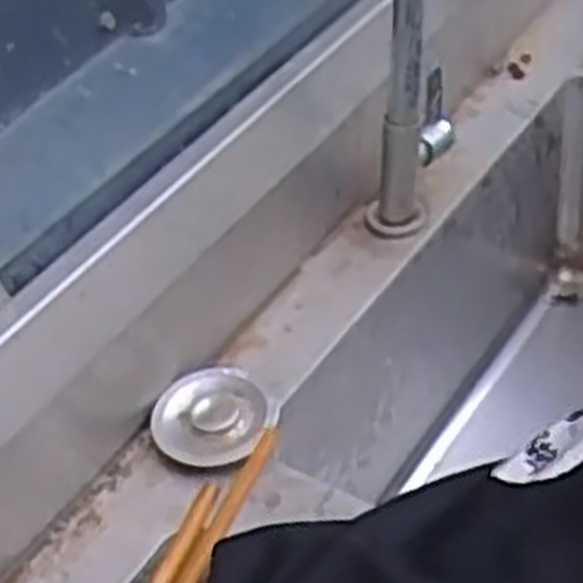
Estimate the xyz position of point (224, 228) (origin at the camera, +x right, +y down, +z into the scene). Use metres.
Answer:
(-0.046, -0.043, 0.766)

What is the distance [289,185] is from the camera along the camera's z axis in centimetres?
81.7

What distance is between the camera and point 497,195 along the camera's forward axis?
0.98m

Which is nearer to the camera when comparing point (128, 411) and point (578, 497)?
point (578, 497)

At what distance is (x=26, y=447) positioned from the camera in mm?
674

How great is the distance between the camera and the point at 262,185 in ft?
2.57

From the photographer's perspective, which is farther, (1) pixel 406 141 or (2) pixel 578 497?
(1) pixel 406 141

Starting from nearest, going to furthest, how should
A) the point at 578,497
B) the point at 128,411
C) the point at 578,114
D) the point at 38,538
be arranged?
the point at 578,497 → the point at 38,538 → the point at 128,411 → the point at 578,114

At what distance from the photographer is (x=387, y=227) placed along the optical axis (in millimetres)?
880

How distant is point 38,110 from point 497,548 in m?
0.52

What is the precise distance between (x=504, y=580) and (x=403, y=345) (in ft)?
2.01

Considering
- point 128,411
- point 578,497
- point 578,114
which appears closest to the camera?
point 578,497

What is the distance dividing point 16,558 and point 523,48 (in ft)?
2.16

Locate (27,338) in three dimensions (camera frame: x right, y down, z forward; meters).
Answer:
(-0.155, 0.028, 0.659)

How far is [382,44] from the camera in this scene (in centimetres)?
87.2

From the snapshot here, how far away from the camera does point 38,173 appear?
27.73 inches

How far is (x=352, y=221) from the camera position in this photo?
0.89m

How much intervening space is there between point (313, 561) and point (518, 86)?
2.570ft

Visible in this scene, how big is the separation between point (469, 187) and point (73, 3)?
0.35 metres

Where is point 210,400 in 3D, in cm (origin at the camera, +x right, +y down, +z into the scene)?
(-5.4, 7.4, 74.7)

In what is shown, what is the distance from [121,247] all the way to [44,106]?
4.57 inches

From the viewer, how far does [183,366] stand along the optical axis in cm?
79.4

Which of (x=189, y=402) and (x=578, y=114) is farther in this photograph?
(x=578, y=114)
